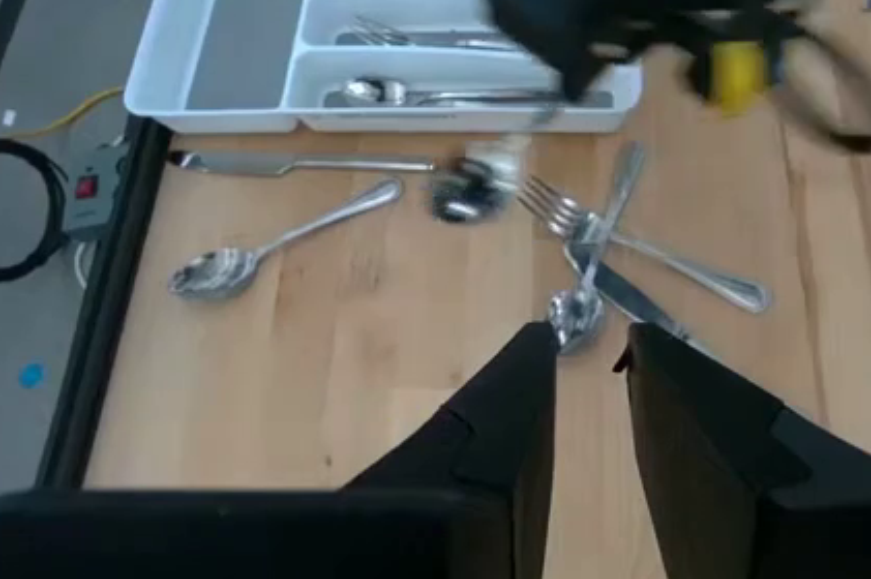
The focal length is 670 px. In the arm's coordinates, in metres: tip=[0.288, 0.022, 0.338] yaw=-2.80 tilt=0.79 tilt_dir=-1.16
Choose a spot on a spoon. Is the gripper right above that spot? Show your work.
Spoon: at (576, 315)
Where the gripper would land: (594, 501)
Offset right in the image ≈ -0.008 m
Offset up in the image ≈ 0.118 m
Image right, in the arm's axes = (cos(yaw), sin(yaw)) = (cos(-2.80), sin(-2.80)) = (-0.942, -0.335)
Image up, in the arm's axes = (-sin(yaw), cos(yaw)) = (0.335, -0.942)
Move = offset right × image right + offset up × image up = -0.008 × (-0.942, -0.335) + 0.118 × (0.335, -0.942) = (0.047, -0.108) m
New position = tip + move = (0.288, 0.022) + (0.047, -0.108) = (0.335, -0.086) m
Distance to move = √(0.047² + (-0.108)²) = 0.118 m
Lined up (within 0.02 m)? 0.118 ≥ 0.02, so no
